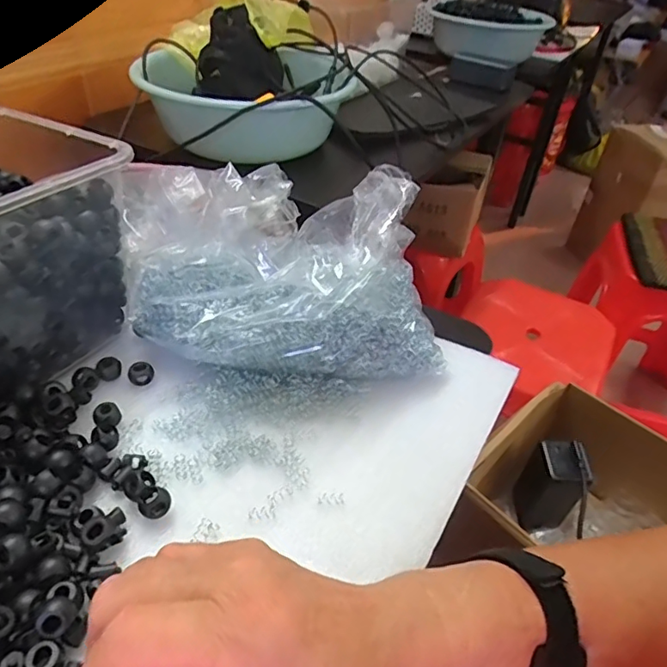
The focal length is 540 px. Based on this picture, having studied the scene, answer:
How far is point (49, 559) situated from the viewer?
0.28m

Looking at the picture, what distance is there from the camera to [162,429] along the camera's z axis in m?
0.36

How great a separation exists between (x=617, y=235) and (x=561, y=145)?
1.40 metres

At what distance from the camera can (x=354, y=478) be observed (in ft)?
1.12

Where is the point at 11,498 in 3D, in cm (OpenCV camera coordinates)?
(-17.1, 8.8, 28.4)

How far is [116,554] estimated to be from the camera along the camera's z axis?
29.4 centimetres

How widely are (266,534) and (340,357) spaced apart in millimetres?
130

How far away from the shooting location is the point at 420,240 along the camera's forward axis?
1.07 meters

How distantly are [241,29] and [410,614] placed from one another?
0.77 metres

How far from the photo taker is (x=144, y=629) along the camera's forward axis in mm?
174

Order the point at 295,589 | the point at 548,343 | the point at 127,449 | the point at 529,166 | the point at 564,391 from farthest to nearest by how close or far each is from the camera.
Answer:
the point at 529,166
the point at 548,343
the point at 564,391
the point at 127,449
the point at 295,589

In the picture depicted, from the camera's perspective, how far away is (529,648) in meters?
0.23

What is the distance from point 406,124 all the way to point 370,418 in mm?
520

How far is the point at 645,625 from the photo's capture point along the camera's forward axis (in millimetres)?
259

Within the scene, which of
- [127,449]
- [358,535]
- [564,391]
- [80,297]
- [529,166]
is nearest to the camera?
[358,535]

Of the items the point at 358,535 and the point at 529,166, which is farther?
the point at 529,166

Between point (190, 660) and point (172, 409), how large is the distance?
219 mm

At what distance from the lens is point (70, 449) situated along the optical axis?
327 millimetres

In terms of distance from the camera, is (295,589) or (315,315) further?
(315,315)

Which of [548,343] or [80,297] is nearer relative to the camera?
[80,297]

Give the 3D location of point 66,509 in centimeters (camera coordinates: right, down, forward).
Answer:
(-14.6, 9.6, 29.3)

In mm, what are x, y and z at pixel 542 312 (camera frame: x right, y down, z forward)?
(377, -38, 965)

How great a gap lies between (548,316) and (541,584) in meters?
0.79
